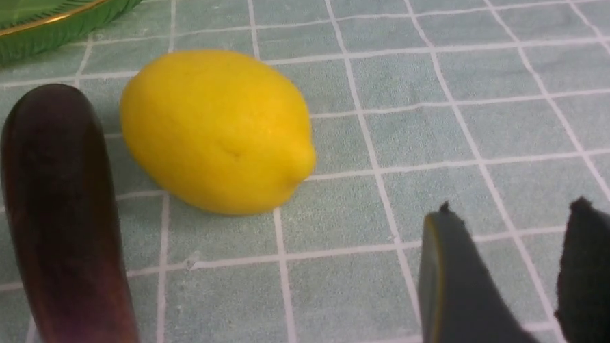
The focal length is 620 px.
> If the robot picked up the eggplant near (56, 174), which horizontal direction would it need to carry it to reach the lemon?
Right.
> With respect to the picture, does the eggplant head down or up to reach the lemon?
Up.
> Is the lemon narrow enough for a parallel gripper with a 5 cm stroke? (Y/N)
N.
